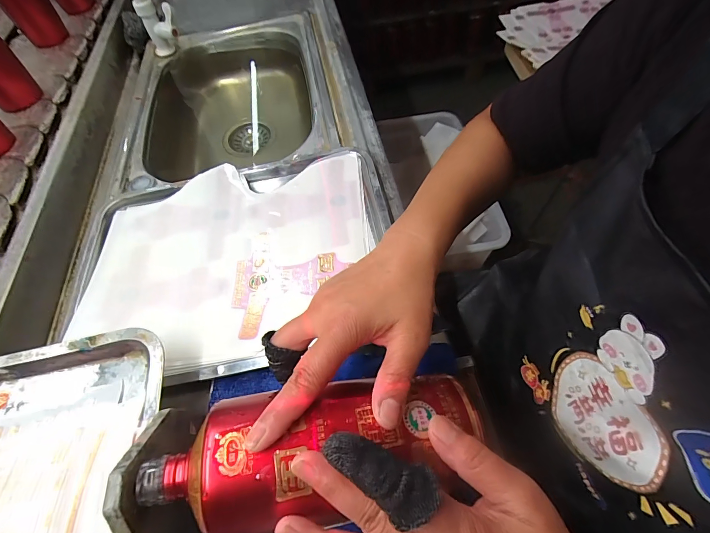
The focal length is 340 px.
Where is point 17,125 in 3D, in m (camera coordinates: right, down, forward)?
(-0.584, -0.243, 0.589)

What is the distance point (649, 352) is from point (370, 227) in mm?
285

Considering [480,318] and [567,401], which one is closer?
[567,401]

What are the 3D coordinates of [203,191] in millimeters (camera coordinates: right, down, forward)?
(-211, -104, 475)

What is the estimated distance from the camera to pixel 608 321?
21.1cm

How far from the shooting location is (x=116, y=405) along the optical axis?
0.962ft

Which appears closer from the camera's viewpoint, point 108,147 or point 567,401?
point 567,401

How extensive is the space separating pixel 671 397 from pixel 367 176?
0.360 meters

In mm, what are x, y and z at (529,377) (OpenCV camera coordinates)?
(154, 97, 300)

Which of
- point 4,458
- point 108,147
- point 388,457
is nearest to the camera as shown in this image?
point 388,457

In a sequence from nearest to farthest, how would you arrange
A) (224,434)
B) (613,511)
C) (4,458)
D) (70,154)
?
(224,434)
(613,511)
(4,458)
(70,154)

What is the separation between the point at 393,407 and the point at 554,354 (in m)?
0.154

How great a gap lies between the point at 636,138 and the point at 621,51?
62mm

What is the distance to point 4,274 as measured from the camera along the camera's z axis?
0.417 metres

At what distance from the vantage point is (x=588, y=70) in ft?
0.793

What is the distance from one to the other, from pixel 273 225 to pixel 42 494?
12.46 inches

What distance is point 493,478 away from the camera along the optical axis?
0.602 feet

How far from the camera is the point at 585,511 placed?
0.269 m

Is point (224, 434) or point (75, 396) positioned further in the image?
point (75, 396)

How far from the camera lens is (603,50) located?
0.231 metres

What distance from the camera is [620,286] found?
0.197 m

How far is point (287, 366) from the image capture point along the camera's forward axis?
0.799 ft

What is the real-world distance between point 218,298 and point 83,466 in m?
0.179
